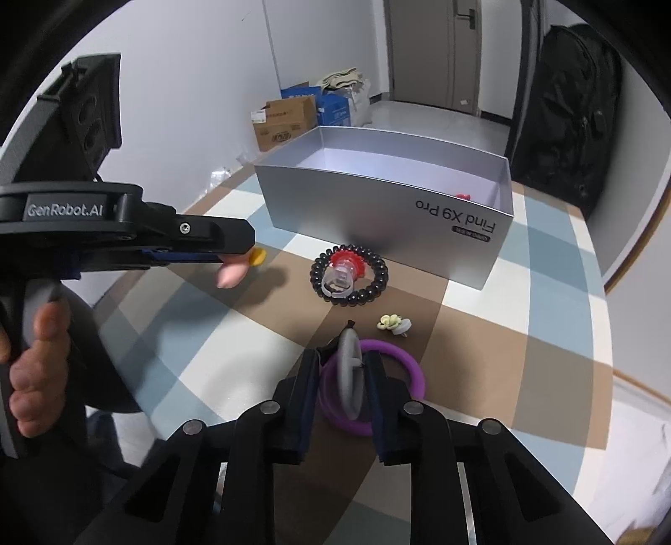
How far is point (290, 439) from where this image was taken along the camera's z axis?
65 millimetres

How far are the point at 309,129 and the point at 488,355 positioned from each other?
114.0 centimetres

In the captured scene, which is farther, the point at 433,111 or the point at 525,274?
the point at 433,111

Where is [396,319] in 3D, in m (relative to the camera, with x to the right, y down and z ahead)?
(0.031, 0.016, 0.145)

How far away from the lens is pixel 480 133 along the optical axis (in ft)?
4.637

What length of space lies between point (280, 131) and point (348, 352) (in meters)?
1.154

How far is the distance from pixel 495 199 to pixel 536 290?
8.6cm

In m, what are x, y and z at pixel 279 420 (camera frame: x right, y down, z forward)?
(-0.019, 0.040, 0.071)

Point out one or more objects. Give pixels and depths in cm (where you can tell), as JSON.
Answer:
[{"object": "grey disc", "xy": [350, 377], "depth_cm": 11.1}, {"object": "purple ring", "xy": [394, 369]}]

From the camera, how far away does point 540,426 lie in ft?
0.323

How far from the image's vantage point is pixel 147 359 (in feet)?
0.485

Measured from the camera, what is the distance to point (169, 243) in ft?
0.300

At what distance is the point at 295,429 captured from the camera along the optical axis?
6.8cm

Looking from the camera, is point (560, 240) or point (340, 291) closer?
point (340, 291)

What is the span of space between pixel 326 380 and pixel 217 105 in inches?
46.93

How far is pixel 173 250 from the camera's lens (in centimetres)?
9.9

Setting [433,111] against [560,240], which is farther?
[433,111]

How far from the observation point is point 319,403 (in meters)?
0.126
